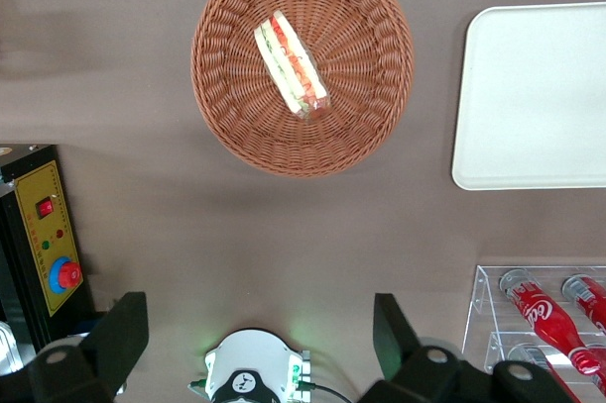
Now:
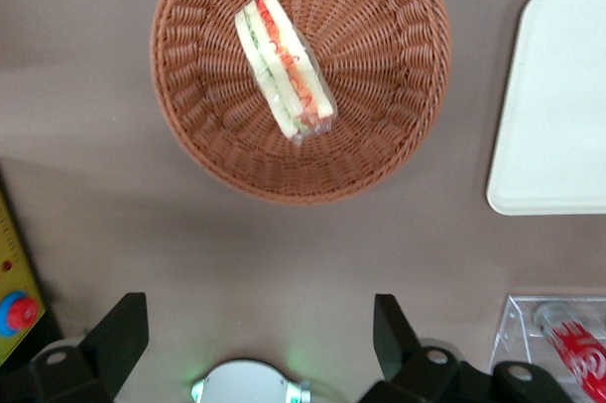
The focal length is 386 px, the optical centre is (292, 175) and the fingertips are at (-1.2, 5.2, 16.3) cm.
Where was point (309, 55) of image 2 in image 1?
[309, 57]
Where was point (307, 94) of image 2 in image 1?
[308, 82]
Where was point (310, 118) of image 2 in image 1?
[310, 99]
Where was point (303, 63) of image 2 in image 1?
[305, 61]
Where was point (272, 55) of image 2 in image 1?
[282, 56]
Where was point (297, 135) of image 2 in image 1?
[300, 111]
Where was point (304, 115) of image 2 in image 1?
[306, 96]
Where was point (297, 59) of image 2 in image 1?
[300, 59]
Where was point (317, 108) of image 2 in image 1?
[315, 92]
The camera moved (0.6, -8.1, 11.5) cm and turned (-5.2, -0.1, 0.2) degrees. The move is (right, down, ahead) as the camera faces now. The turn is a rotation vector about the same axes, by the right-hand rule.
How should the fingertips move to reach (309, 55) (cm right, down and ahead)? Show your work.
Same point in image 1: (309, 57)
Lens distortion: small
Without the rotation = (309, 57) rotated by (5.2, 0.1, -0.2) degrees = (310, 17)
Shift in y = 17 - 55 = -38 px
Pixels from centre = 17 - 175 = -158 px
Depth = (focal length * move down - pixels from centre * move ahead) / shift = (386 * (-8.1) - (-158) * 11.5) / (-38) = (-3126.6 - (-1817)) / (-38) = -1309.6 / (-38) = 34.5 cm
Right of the camera = (x - centre x) * depth / focal length = (309 - 292) * 34.5 / 386 = 1.5 cm
Down from the camera = (y - centre y) * depth / focal length = (55 - 175) * 34.5 / 386 = -10.7 cm
From the fingertips = (right, down, depth) - fingertips = (1.5, -10.7, 34.5) - (-1.2, 5.2, 16.3) = (2.7, -15.9, 18.2) cm
Between the fingers? no
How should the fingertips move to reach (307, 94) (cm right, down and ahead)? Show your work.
Same point in image 1: (308, 82)
Lens distortion: small
Without the rotation = (308, 82) rotated by (5.2, 0.1, -0.2) degrees = (309, 44)
Shift in y = 44 - 94 = -50 px
Pixels from centre = 44 - 175 = -131 px
Depth = (focal length * move down - pixels from centre * move ahead) / shift = (386 * (-8.1) - (-131) * 11.5) / (-50) = (-3126.6 - (-1506.5)) / (-50) = -1620.1 / (-50) = 32.4 cm
Right of the camera = (x - centre x) * depth / focal length = (307 - 292) * 32.4 / 386 = 1.3 cm
Down from the camera = (y - centre y) * depth / focal length = (94 - 175) * 32.4 / 386 = -6.8 cm
From the fingertips = (right, down, depth) - fingertips = (1.3, -6.8, 32.4) - (-1.2, 5.2, 16.3) = (2.5, -12.0, 16.1) cm
Between the fingers? no
